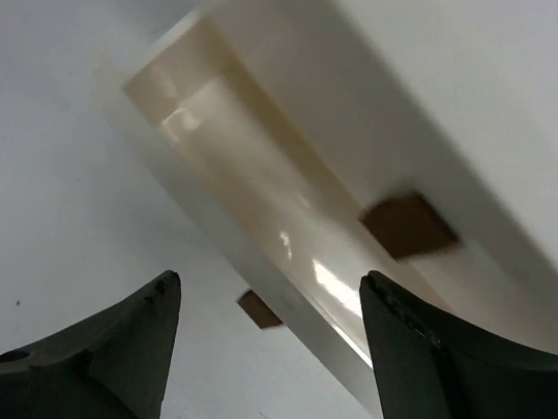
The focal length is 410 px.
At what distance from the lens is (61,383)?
6.5 cm

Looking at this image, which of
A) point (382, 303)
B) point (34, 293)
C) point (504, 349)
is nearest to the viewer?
point (504, 349)

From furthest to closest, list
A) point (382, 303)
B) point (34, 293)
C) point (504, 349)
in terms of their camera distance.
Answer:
1. point (34, 293)
2. point (382, 303)
3. point (504, 349)

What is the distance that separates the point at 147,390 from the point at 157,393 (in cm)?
1.1

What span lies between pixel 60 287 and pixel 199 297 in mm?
105

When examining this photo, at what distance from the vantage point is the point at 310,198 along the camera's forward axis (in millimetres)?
307

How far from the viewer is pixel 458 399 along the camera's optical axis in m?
0.07

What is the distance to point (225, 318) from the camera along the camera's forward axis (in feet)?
1.03

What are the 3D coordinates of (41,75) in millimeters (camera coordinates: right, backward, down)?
(-180, -306, -102)

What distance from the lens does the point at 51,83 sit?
30.7cm

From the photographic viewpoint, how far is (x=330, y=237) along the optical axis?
0.31m

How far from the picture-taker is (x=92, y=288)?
0.31 m

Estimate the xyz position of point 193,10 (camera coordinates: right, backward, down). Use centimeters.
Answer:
(-6.7, -31.6, -15.4)

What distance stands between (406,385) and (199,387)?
0.25 metres

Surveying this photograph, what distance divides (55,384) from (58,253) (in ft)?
0.90

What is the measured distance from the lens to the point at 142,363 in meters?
0.10

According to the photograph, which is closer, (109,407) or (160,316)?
(109,407)

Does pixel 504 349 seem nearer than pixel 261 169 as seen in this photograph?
Yes

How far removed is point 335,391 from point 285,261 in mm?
113

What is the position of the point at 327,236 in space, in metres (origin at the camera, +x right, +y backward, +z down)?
(0.036, -0.307, 0.020)

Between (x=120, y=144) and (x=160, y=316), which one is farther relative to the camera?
(x=120, y=144)

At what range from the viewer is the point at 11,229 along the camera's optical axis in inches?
11.89

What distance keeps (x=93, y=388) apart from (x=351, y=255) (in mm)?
248
